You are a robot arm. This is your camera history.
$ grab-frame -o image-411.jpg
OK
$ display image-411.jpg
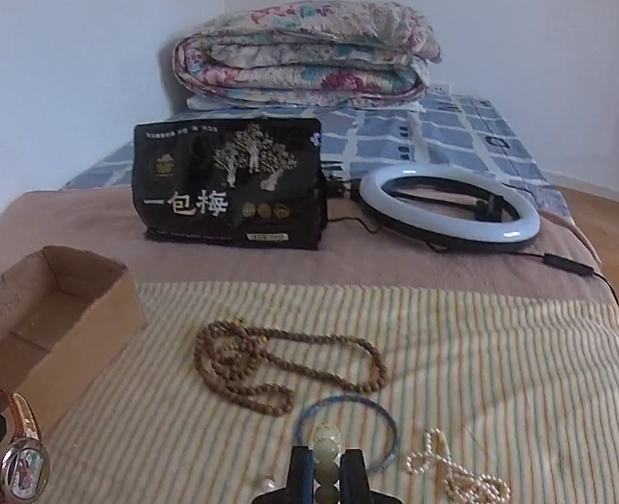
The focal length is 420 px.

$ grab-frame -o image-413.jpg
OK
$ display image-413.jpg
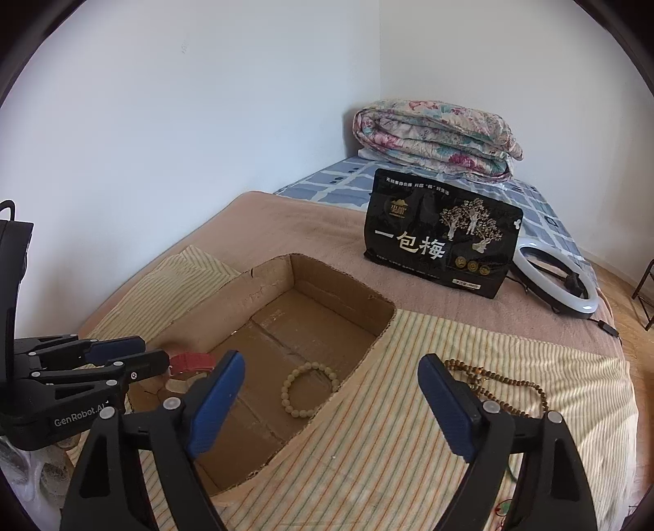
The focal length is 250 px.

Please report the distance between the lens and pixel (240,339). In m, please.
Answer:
0.288 m
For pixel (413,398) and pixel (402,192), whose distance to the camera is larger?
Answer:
pixel (402,192)
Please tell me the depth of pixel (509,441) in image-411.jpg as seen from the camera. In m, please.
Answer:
0.258 m
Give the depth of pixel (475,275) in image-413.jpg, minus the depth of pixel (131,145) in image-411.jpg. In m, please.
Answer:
-0.679 m
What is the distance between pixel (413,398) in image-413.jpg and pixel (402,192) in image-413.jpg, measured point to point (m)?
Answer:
0.281 m
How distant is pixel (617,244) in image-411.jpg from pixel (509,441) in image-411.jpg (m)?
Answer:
1.327 m
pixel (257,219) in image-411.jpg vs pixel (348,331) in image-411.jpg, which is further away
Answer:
pixel (257,219) in image-411.jpg
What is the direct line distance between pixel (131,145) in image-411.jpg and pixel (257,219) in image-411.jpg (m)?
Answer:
0.716 m
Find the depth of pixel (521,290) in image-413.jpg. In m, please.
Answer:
0.351 m
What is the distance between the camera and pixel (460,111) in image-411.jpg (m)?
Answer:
1.222 m
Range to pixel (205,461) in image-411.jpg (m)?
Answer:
0.257 m
